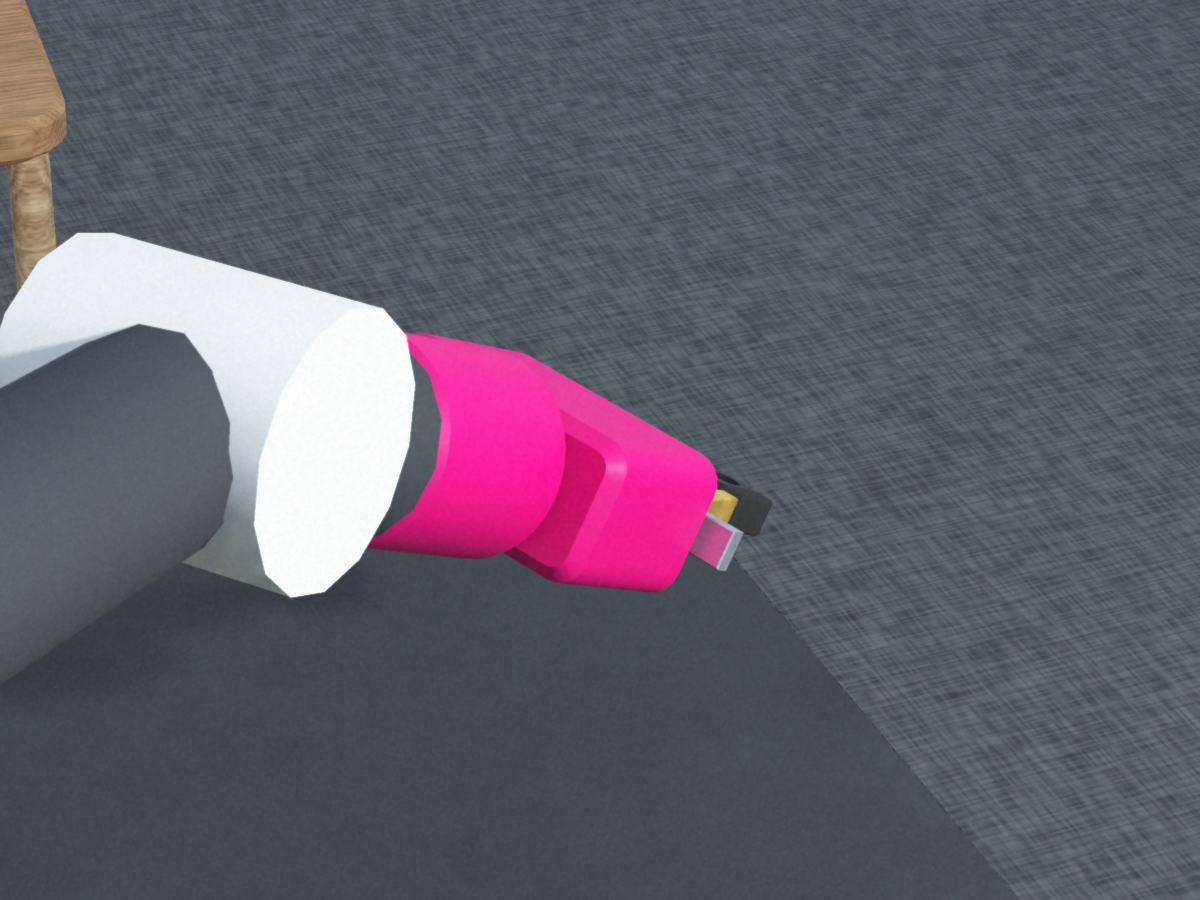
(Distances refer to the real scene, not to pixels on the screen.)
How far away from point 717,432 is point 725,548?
1.887 metres

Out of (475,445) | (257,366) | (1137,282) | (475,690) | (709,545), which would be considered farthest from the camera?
(1137,282)

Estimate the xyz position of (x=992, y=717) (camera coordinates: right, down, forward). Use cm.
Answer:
(28.0, 19.1, 269.3)

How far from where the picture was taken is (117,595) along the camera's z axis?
90.8 cm

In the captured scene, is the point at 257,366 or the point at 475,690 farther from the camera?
the point at 475,690

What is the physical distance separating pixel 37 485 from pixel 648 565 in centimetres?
29.4

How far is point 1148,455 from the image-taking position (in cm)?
300.1

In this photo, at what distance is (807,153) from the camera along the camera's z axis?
3448mm

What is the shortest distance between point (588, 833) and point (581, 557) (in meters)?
0.192

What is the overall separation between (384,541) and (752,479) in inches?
75.59

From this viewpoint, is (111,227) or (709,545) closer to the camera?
(709,545)

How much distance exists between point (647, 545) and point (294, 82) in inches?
98.13

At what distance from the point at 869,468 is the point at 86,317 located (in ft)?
6.686

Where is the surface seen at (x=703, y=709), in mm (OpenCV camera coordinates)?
(36, 91, 1323)

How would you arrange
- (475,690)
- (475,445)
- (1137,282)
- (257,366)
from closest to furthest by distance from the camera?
(257,366) → (475,445) → (475,690) → (1137,282)

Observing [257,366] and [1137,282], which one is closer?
[257,366]

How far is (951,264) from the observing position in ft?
10.725

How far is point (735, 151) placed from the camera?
135.82 inches

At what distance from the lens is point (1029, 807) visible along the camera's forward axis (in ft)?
8.536

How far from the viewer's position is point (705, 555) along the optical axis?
114.3 cm

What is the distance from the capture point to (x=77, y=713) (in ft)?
4.324

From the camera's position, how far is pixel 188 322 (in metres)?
0.964

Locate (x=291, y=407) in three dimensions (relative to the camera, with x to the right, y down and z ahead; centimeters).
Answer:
(-7.8, -1.1, 95.2)
